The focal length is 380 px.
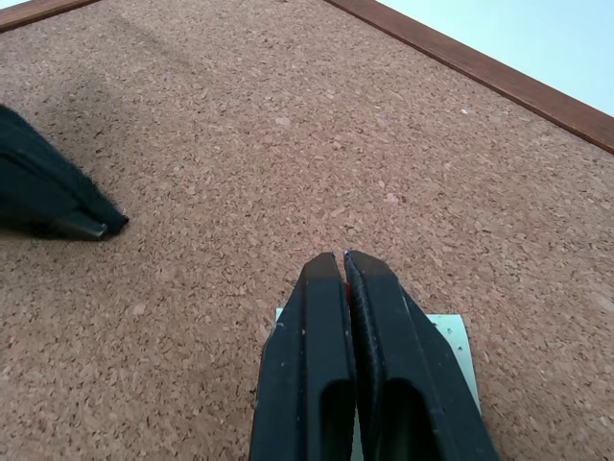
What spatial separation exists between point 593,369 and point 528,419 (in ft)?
0.08

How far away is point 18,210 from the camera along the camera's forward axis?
0.10m

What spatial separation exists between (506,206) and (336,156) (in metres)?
0.06

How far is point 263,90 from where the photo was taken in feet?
0.52

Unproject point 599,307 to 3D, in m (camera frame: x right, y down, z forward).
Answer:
(0.084, 0.022, 0.105)

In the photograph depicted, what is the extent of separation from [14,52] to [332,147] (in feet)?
0.52

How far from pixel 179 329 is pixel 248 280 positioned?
0.90 inches

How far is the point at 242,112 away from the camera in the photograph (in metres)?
0.15

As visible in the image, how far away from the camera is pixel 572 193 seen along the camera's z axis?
0.13m

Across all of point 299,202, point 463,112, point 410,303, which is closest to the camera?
point 410,303

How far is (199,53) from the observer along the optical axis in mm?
175

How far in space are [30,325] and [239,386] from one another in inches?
2.37

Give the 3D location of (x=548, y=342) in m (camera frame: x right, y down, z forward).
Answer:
(0.066, 0.030, 0.099)

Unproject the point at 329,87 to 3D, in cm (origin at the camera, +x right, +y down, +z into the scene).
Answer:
(1.2, -6.0, 16.1)

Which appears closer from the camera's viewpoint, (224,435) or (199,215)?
(224,435)

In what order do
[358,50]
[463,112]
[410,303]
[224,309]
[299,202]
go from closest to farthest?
[410,303] → [224,309] → [299,202] → [463,112] → [358,50]

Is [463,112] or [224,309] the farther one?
[463,112]

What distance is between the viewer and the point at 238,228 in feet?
0.39

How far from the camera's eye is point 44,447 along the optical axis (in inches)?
3.36

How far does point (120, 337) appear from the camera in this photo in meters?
0.10

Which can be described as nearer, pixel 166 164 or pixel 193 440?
pixel 193 440

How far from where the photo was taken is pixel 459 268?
11.2 cm
